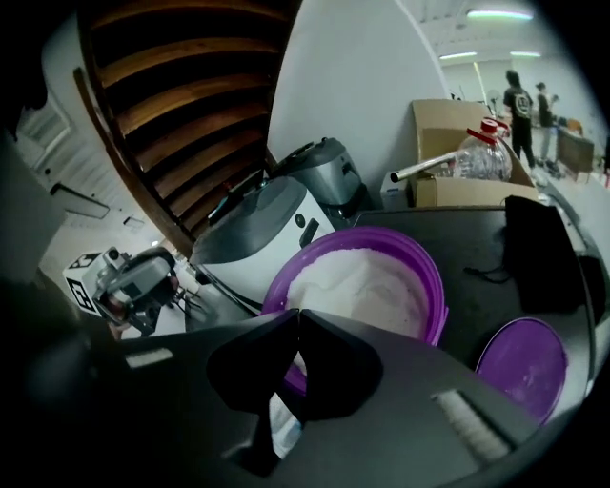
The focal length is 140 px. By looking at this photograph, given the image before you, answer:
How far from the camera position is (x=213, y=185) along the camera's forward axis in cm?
125.6

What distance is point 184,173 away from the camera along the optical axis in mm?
897

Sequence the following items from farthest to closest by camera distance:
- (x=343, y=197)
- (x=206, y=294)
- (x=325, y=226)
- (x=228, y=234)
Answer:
1. (x=206, y=294)
2. (x=343, y=197)
3. (x=325, y=226)
4. (x=228, y=234)

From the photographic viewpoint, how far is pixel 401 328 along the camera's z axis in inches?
4.19

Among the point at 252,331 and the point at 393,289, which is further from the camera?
the point at 393,289

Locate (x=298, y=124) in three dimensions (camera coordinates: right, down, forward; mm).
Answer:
(-31, -1074, 1142)

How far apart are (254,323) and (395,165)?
4.565 ft

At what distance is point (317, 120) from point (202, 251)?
1.312m

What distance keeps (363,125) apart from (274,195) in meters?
1.039

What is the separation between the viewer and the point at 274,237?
0.423 meters

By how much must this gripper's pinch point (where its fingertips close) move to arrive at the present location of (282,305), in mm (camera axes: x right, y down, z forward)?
(-16, 26, 54)

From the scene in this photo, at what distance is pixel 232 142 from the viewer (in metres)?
1.127

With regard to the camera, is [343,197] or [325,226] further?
[343,197]

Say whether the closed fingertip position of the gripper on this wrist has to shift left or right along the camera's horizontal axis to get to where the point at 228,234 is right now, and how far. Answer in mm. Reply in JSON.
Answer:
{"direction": "left", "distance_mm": 207}

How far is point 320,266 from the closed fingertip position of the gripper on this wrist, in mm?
89

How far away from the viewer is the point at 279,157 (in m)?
1.601

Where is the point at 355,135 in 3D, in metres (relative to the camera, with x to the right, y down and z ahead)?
(0.436, -0.852, 1.001)

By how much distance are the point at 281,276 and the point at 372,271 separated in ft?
0.356

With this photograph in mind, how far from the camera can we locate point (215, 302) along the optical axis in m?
2.088

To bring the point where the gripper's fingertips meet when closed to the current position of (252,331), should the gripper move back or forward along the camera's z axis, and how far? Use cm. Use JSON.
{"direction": "back", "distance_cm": 4.0}

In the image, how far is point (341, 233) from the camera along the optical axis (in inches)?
6.96

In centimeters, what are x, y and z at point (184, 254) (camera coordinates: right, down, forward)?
(-108.7, 13.8, 111.4)

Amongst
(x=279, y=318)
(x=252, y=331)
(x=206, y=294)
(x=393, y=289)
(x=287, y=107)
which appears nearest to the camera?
(x=252, y=331)

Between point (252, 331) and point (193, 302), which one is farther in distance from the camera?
point (193, 302)

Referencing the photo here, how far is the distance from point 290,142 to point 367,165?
823mm

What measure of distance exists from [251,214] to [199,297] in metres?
3.122

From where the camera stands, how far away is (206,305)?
2.190 metres
